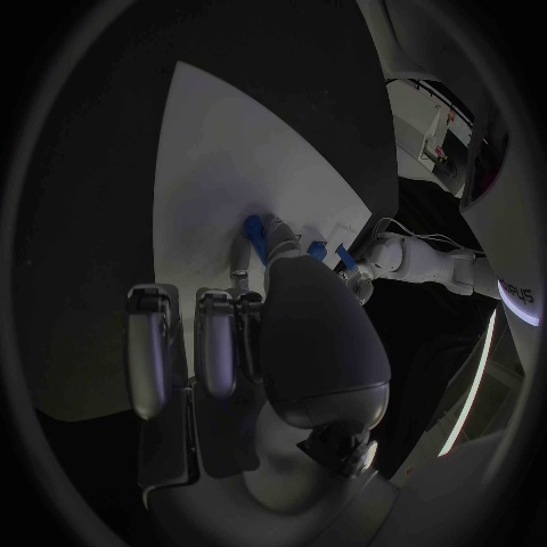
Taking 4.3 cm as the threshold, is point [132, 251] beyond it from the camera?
yep

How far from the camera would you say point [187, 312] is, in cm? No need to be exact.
15 cm

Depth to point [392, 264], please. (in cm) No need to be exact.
34 cm

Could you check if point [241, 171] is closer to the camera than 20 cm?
yep

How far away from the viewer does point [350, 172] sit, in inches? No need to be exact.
7 in

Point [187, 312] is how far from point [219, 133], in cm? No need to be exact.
14 cm

